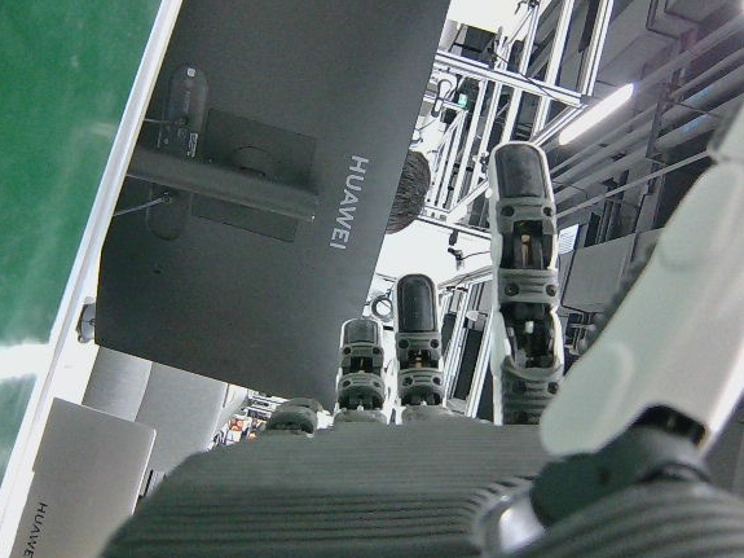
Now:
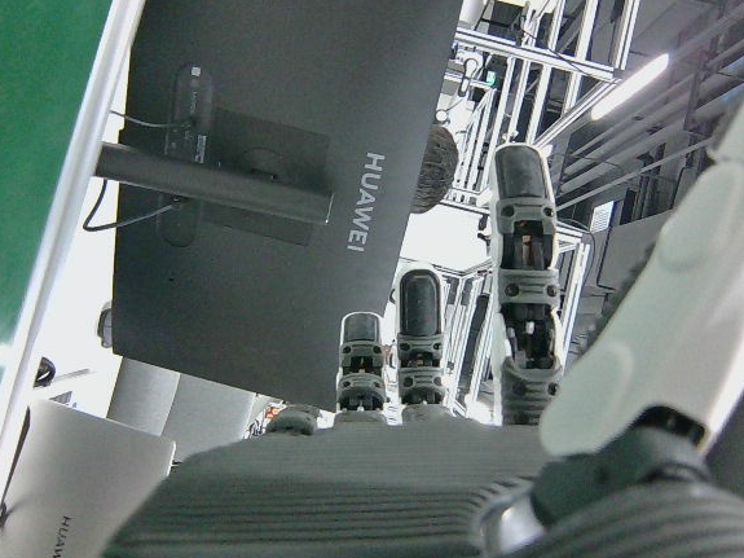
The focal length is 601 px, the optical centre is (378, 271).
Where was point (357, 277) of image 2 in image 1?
[338, 273]
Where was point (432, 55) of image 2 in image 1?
[415, 66]
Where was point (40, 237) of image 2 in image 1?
[94, 185]
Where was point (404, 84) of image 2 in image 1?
[388, 92]
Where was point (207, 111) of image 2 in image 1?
[200, 110]
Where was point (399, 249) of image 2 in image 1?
[378, 251]
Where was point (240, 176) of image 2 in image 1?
[231, 171]
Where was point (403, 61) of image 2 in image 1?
[387, 70]
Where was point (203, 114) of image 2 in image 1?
[197, 113]
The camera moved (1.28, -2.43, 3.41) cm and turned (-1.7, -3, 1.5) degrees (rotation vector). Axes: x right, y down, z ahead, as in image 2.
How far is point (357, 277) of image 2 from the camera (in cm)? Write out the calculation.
Same point in image 1: (338, 273)
Lens distortion: small
Corrected for the turn = (338, 273) rotated by (1.7, 3, -1.5) degrees = (369, 256)
Parallax in y = 256 - 277 = -21 px
Pixels from centre = 256 - 271 = -15 px
Depth = (focal length * move down - pixels from centre * move ahead) / parallax = (601 * (-2.43) - (-15) * 3.41) / (-21) = (-1460.43 - (-51.15)) / (-21) = -1409.28 / (-21) = 67.1 cm
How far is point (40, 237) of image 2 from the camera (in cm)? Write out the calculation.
Same point in image 1: (94, 185)
Lens distortion: small
Corrected for the turn = (94, 185) rotated by (1.7, 3, -1.5) degrees = (128, 176)
Parallax in x = 128 - 40 = 88 px
Pixels from centre = 128 - 378 = -250 px
Depth = (focal length * move right - pixels from centre * move ahead) / parallax = (601 * 1.28 - (-250) * 3.41) / 88 = (769.28 - (-852.5)) / 88 = 1621.78 / 88 = 18.4 cm
